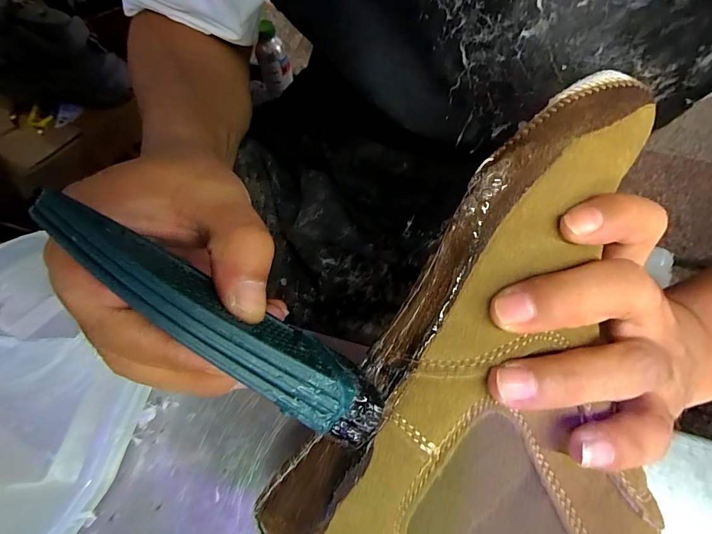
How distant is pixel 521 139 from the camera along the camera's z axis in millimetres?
158

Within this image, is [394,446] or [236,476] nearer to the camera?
[394,446]

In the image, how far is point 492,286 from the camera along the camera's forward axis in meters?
0.15

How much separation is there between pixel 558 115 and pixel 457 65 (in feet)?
0.27

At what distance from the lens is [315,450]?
15.4 centimetres

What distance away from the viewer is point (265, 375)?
0.13 m

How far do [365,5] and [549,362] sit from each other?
204 millimetres

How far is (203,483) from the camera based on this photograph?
0.708ft

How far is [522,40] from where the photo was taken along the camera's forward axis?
18.1 centimetres

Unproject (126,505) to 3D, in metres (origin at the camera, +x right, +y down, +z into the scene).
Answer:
(-0.132, 0.137, 0.211)

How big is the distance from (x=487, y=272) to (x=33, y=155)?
79.8 centimetres

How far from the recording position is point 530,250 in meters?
0.14

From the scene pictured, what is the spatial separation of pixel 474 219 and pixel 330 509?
5.03 inches

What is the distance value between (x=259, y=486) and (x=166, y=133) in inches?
8.16

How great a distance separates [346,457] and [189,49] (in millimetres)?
307

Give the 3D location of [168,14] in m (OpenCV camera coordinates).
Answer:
(-0.147, -0.198, 0.288)

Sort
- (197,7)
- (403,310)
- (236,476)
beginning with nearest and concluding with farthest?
(403,310) < (236,476) < (197,7)

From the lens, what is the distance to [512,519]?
0.456ft

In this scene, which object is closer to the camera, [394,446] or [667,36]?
[394,446]

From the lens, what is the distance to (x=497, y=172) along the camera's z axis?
0.501 feet

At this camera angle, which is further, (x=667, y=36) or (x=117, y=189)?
(x=667, y=36)

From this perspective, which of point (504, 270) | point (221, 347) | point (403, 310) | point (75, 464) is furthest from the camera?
point (75, 464)

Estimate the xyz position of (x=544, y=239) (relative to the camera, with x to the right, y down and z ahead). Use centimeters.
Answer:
(7.4, -1.1, 14.5)
